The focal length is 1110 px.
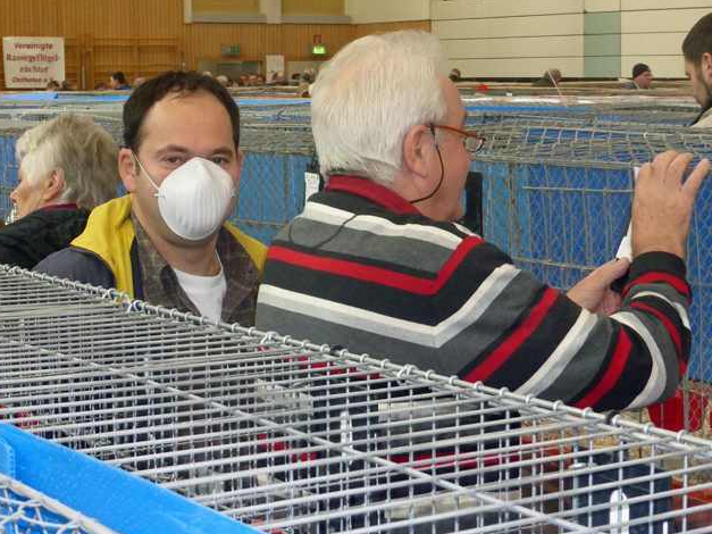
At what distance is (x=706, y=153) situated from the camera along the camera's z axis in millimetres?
3838

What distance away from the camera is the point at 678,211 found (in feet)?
6.17

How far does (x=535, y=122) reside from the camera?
200 inches

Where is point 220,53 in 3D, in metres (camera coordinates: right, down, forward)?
(-3.13, -4.93, 25.52)

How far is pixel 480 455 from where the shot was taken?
99cm

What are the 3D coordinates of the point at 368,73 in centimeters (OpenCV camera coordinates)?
(2, -34, 192)

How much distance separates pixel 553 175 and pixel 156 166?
222 centimetres

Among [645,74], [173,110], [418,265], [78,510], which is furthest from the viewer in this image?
[645,74]

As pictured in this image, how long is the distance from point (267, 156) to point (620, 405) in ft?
13.5

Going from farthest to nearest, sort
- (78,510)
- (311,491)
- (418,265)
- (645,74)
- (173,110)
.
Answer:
1. (645,74)
2. (173,110)
3. (418,265)
4. (311,491)
5. (78,510)

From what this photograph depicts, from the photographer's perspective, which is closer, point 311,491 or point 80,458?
point 80,458

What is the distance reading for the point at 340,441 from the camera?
1064mm

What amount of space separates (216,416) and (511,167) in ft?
10.6

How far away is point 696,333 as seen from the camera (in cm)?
395

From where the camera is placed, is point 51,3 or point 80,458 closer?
point 80,458

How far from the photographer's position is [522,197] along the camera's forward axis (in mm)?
4350

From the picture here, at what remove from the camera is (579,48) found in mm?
21367

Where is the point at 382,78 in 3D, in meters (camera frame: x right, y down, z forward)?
(0.05, -0.33, 1.91)

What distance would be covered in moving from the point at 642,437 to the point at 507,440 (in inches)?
5.4

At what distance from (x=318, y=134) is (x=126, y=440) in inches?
37.7

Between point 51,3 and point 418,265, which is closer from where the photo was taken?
point 418,265

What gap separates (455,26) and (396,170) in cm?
2238

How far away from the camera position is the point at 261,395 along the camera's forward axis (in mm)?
1164
